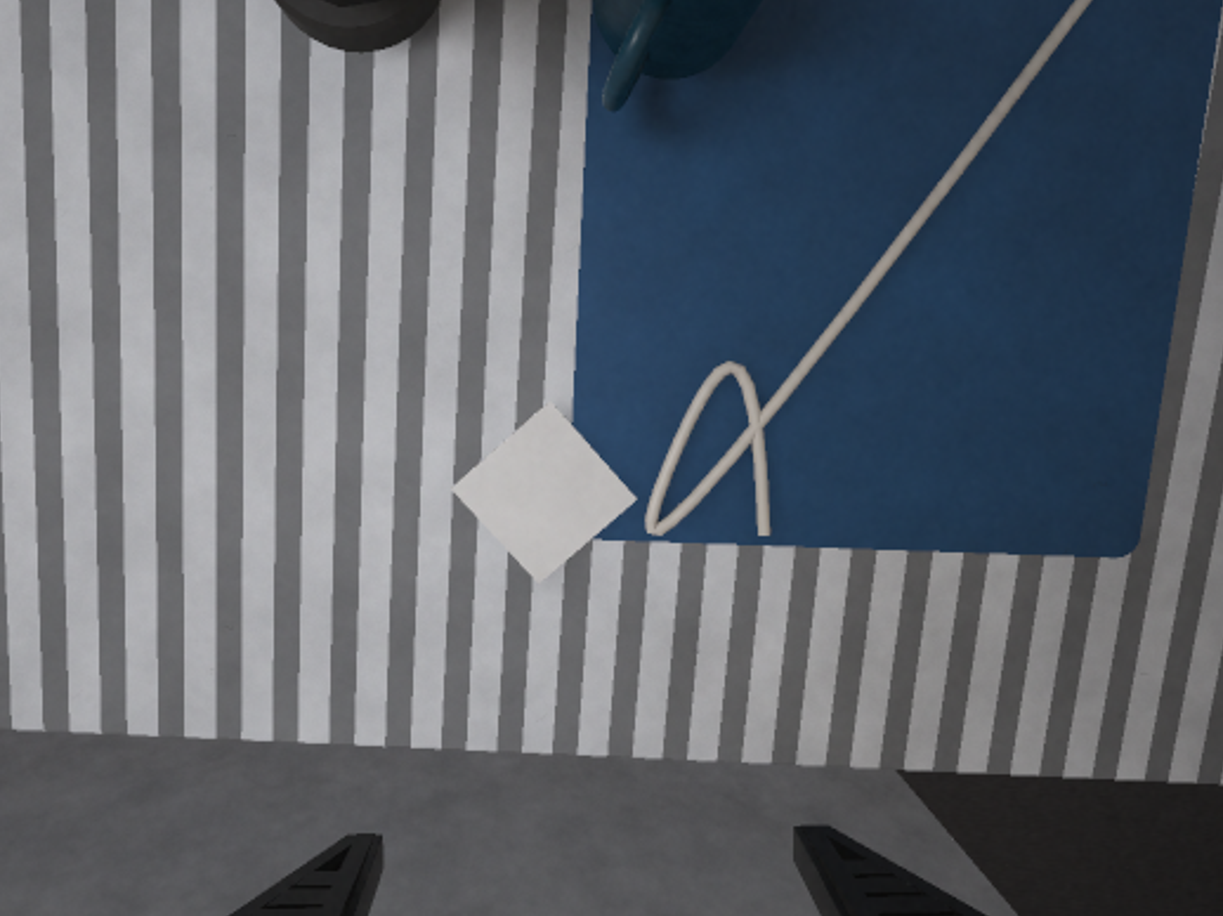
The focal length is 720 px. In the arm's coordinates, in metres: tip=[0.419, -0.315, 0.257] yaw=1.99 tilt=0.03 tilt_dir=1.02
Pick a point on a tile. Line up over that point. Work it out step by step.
Tile: at (544, 492)
Going straight down, the gripper lands at: (549, 480)
Gap right in the image ~ -0.002 m
Gap up in the image ~ -0.005 m
Image right, in the arm's axes = (cos(yaw), sin(yaw)) = (cos(1.99), sin(1.99)) = (-0.407, 0.913)
Image up, in the arm's axes = (-sin(yaw), cos(yaw)) = (-0.913, -0.407)
Move = gap right * image right + gap up * image up = -0.002 * (-0.407, 0.913) + (-0.005) * (-0.913, -0.407) = (0.005, 0.000) m
Target = tip + move = (0.419, -0.315) + (0.005, 0.000) = (0.424, -0.315) m
Distance to move = sqrt(0.005**2 + 0.000**2) = 0.005 m
Lined up already (within 0.02 m)? 0.005 < 0.02, so yes
